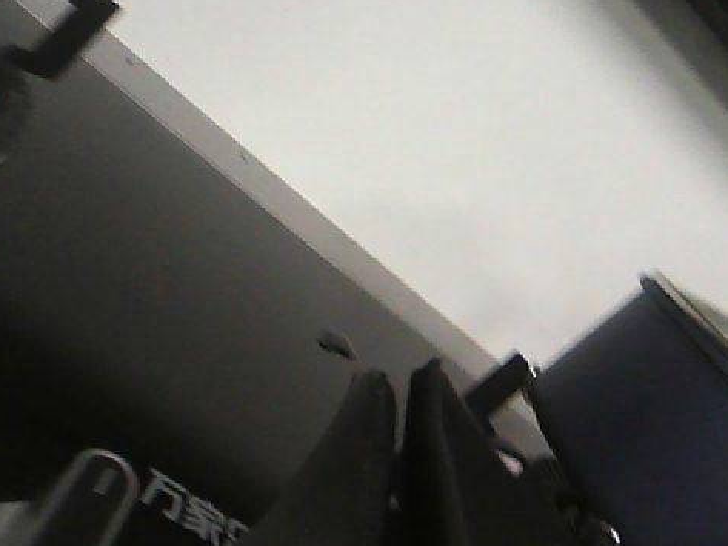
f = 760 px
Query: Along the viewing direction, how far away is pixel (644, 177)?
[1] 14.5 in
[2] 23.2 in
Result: 2
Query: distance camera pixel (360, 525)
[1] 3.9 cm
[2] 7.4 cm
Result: 2
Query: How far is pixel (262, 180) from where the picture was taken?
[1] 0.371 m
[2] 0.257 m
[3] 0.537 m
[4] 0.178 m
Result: 3
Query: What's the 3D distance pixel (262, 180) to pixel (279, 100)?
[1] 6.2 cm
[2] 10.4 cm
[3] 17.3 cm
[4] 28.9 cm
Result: 1
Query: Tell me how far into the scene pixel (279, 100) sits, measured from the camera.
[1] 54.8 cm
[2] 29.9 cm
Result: 1
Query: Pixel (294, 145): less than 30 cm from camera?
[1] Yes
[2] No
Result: 2
